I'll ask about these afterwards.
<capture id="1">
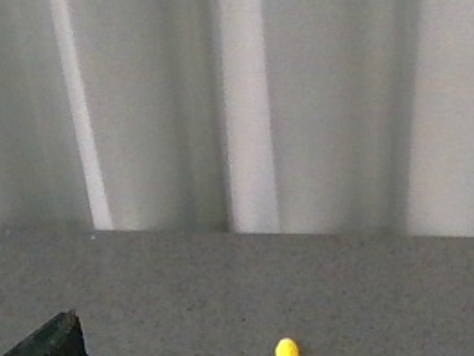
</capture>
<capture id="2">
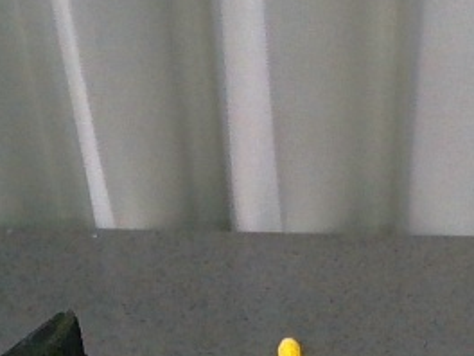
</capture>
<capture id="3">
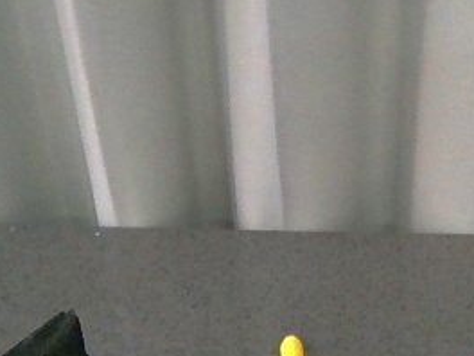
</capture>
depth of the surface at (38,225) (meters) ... 0.690
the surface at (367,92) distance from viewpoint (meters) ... 0.604
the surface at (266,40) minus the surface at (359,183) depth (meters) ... -0.101
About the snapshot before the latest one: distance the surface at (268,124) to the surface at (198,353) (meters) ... 0.192
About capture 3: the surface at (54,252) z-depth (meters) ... 0.649
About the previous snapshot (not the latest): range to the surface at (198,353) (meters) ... 0.523
